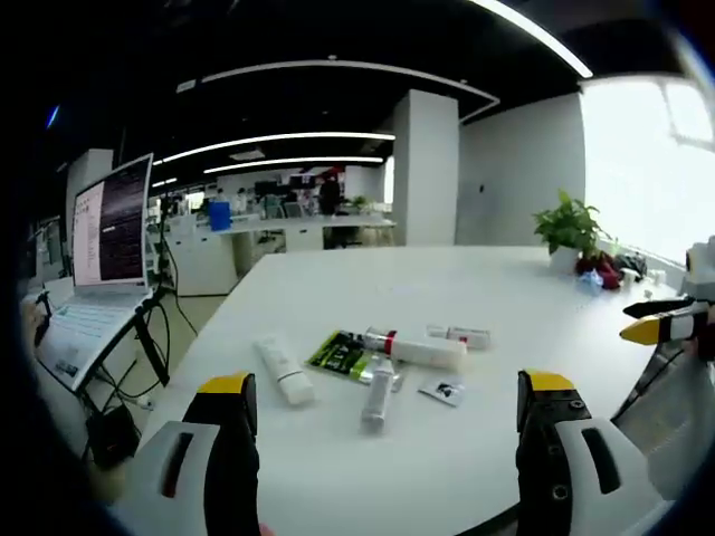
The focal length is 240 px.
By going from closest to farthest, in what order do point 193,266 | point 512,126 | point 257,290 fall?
point 257,290 < point 193,266 < point 512,126

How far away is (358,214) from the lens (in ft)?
12.557

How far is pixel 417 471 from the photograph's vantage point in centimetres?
18.1

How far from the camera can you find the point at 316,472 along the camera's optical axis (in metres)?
0.175

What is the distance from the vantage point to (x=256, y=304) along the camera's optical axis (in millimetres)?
553

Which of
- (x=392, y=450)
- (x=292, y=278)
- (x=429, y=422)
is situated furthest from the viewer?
(x=292, y=278)

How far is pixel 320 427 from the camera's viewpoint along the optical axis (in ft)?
0.781

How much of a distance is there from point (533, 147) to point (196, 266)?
406.9 cm

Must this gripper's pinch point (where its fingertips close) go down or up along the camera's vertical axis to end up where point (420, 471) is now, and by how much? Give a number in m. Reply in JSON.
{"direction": "down", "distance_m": 0.155}

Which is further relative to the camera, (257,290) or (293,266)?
(293,266)

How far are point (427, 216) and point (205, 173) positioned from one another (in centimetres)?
527.5

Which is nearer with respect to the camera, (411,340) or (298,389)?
(298,389)

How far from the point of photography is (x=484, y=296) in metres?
0.633

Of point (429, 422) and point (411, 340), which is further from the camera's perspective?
point (411, 340)

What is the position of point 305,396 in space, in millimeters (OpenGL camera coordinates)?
(-100, -162, -272)

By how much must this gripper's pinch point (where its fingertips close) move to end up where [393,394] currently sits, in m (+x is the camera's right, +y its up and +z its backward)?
(0.021, -0.116, -0.175)

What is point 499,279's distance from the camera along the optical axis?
769 millimetres

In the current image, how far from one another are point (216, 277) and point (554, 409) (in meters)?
2.813

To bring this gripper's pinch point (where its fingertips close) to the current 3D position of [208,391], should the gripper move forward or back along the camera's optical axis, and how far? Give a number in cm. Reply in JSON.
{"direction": "back", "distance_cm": 5.3}

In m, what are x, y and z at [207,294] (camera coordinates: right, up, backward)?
(-1.979, -0.219, -2.160)

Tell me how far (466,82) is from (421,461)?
3303 mm

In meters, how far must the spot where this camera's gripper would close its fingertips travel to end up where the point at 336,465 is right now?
0.170

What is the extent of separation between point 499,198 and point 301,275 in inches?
113.46

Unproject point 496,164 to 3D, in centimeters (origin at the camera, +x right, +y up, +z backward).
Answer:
(157.7, 150.3, -269.6)

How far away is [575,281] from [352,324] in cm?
92.4

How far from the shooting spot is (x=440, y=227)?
297.5 centimetres

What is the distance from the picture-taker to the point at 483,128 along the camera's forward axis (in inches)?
109.82
